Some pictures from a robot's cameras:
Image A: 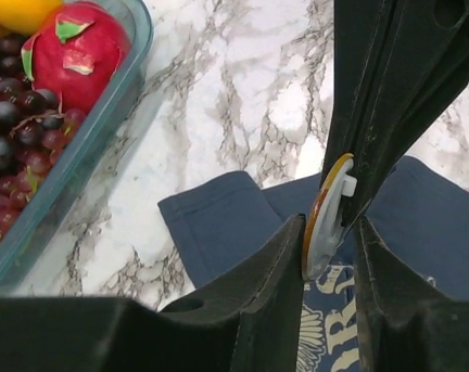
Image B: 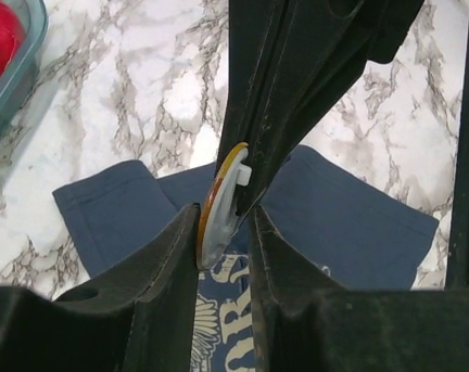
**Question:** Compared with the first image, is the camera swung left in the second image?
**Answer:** no

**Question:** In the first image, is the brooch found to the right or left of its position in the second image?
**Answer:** right

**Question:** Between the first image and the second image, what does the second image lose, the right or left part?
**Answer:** left

